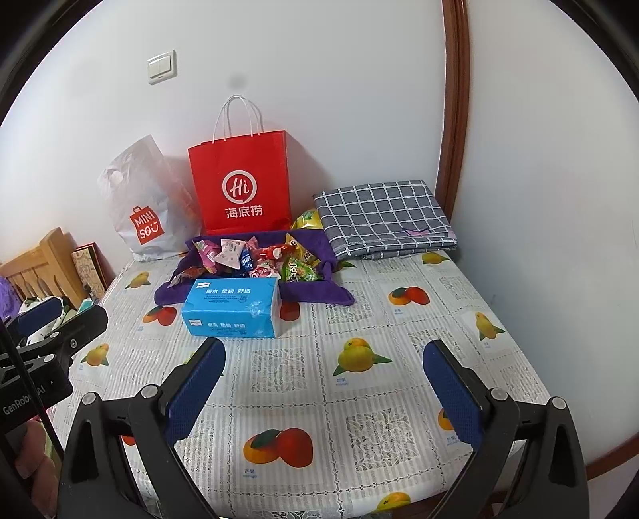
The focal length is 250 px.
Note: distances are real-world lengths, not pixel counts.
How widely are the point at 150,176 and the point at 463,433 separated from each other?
2.106 feet

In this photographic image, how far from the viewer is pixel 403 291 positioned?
0.455 metres

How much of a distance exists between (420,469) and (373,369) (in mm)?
159

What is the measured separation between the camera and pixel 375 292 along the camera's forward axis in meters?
0.455

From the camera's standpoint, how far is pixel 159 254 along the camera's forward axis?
22.27 inches

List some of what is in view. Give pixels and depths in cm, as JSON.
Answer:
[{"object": "folded checked cloth", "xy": [383, 217], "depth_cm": 61.2}]

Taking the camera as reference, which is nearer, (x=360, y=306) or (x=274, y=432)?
(x=274, y=432)

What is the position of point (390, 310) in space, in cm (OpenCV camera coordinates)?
(11.4, 6.7, 41.5)

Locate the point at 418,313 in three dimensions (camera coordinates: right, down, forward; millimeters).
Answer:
(165, 74, 406)

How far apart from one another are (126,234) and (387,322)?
67.7cm

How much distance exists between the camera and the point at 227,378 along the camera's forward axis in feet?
1.006

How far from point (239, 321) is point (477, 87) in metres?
0.772

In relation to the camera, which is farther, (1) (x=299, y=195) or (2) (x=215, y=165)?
(1) (x=299, y=195)

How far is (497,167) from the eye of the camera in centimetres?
45.2

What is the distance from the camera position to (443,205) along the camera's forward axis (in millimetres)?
692

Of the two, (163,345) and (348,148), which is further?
(348,148)

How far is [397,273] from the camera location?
1.644 feet

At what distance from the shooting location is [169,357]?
326mm
